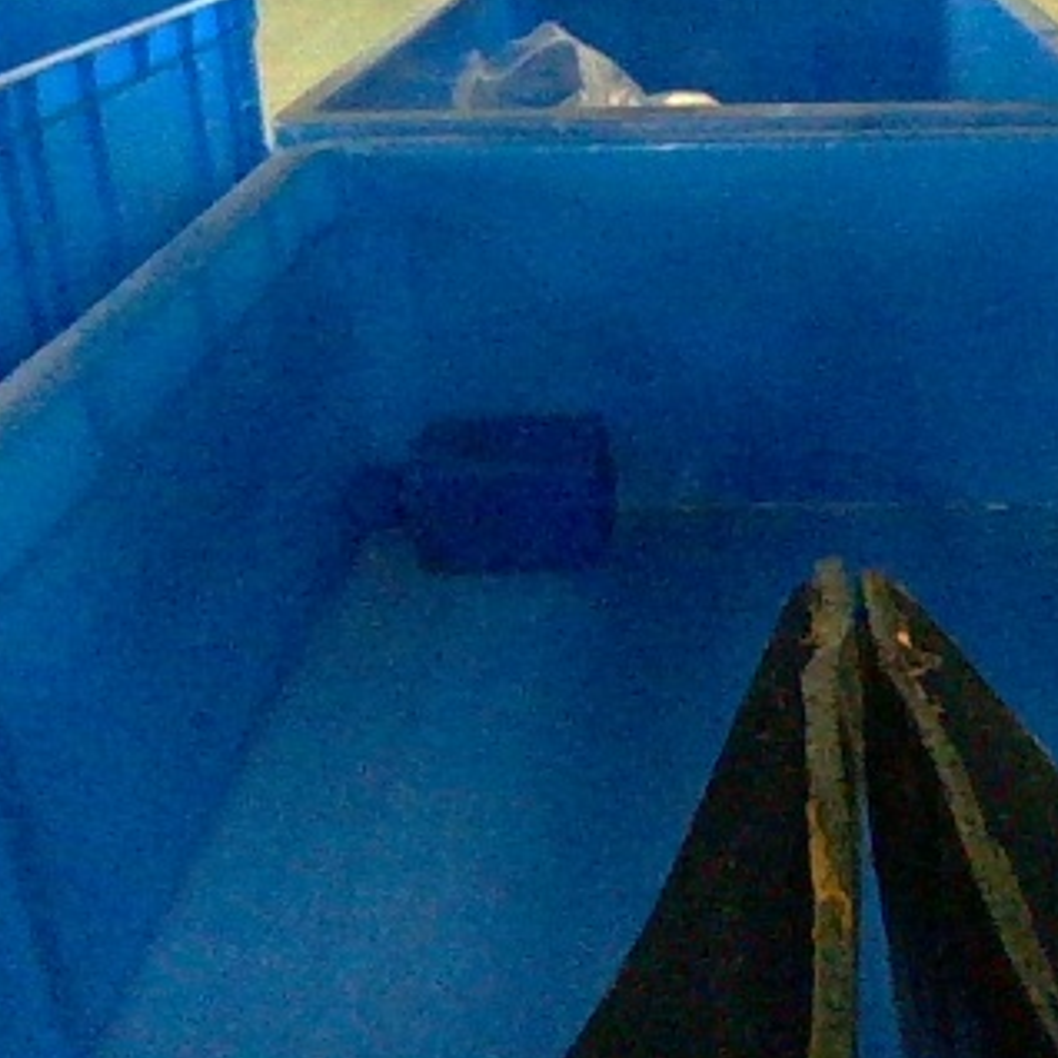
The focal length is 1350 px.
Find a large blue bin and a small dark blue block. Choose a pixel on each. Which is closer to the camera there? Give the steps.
Large blue bin: pixel (34, 507), depth ~ 29.2 cm
Small dark blue block: pixel (504, 490), depth ~ 49.5 cm
Comparison: 29.2 < 49.5
Closer: large blue bin
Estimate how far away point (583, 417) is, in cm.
53.3
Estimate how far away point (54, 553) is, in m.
0.30
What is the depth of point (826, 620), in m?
0.10
